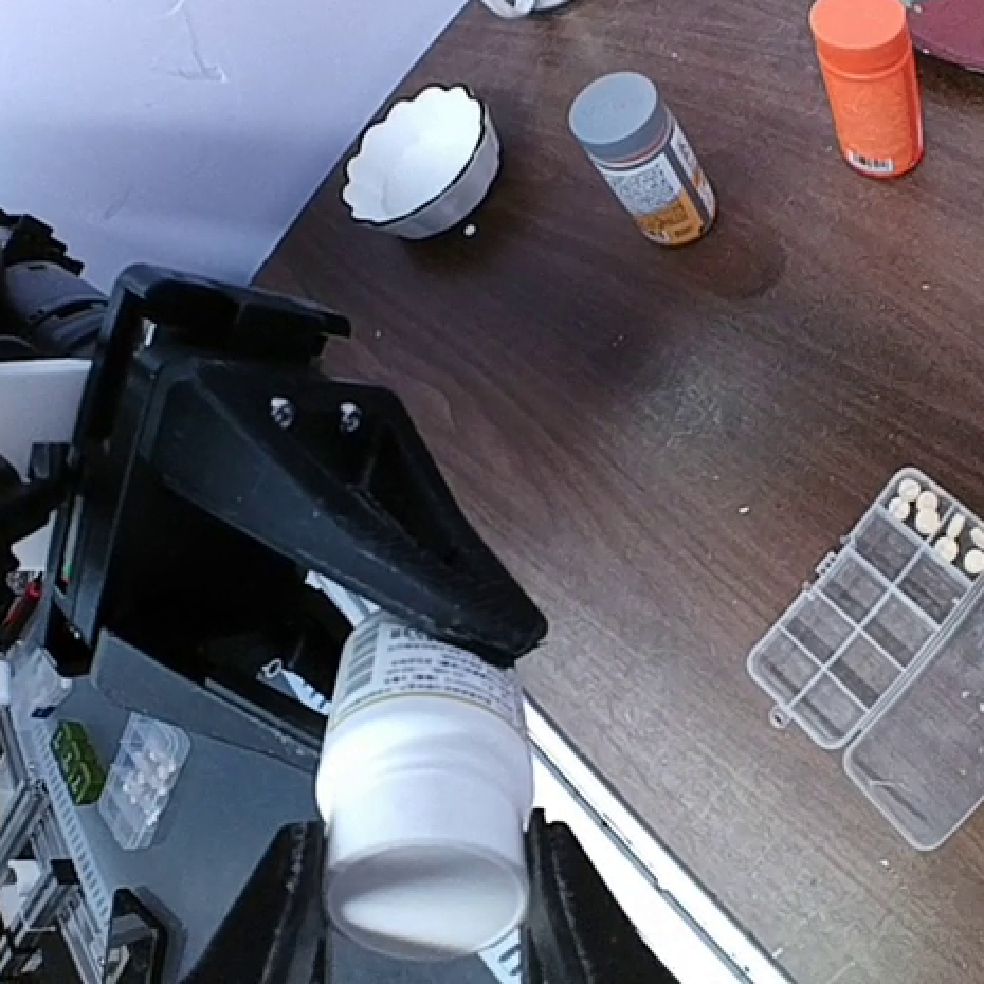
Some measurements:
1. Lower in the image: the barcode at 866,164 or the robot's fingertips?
The robot's fingertips.
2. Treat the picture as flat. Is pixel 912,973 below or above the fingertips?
Below.
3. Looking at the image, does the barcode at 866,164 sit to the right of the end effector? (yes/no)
Yes.
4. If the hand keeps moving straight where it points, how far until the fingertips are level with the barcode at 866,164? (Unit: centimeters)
31.3
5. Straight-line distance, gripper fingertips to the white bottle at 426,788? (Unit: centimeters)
1.6
